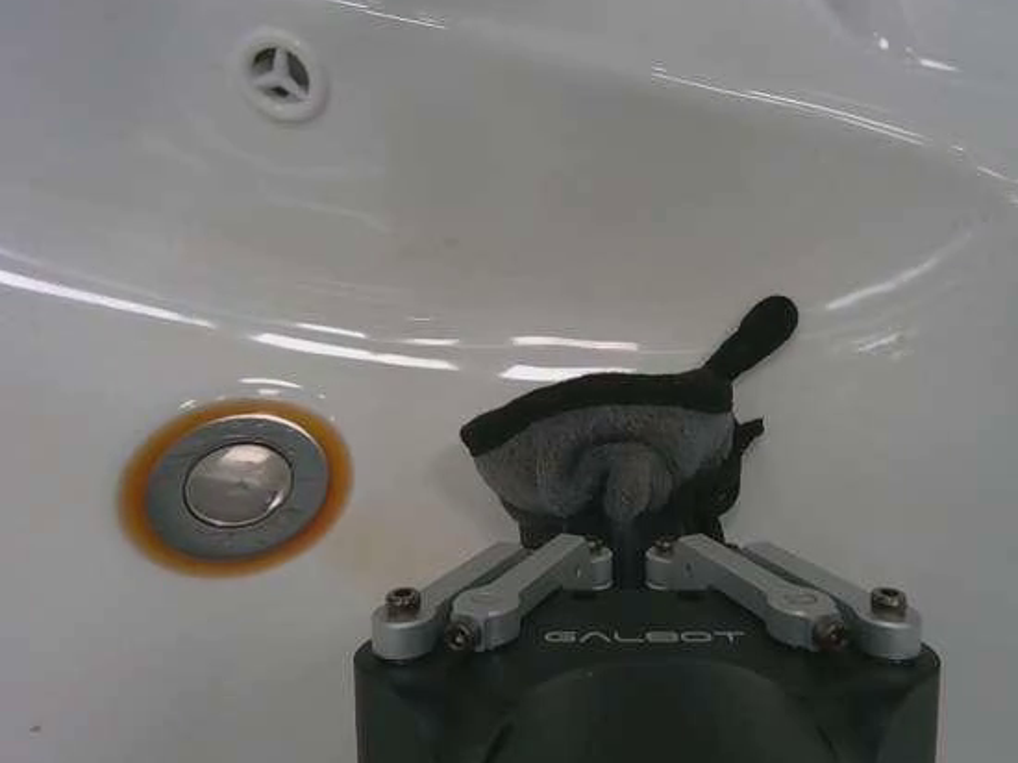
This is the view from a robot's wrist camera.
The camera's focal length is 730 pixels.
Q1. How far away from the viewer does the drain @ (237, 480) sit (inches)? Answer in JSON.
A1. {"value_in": 9.9}

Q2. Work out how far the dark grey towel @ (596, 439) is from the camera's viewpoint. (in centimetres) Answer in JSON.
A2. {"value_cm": 19.8}

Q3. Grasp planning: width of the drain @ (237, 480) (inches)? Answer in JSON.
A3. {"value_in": 2.4}

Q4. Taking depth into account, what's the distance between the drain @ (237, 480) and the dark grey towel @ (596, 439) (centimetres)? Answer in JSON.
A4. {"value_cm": 13.7}

